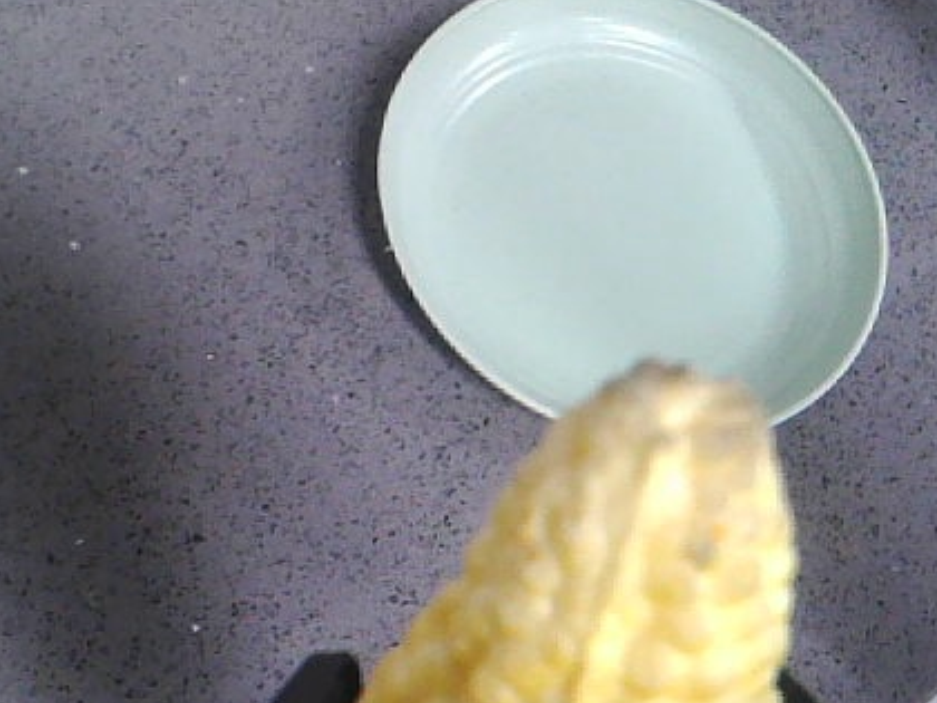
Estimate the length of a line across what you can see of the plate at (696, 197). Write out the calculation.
Real size ≈ 19.7 cm
Edge pixels: (379, 188), (881, 203)
Size in the image = √((881 − 379)² + (203 − 188)²) = 502 px
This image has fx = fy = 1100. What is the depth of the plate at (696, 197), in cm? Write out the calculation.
Distance = focal length × real size / size in the image = 1100 × 19.7 / 502 = 43.2 cm
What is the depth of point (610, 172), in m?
0.438
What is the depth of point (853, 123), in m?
0.484
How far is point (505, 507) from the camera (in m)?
0.093
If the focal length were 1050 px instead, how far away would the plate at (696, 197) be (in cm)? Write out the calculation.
Distance = focal length × real size / size in the image = 1050 × 19.7 / 502 = 41.2 cm
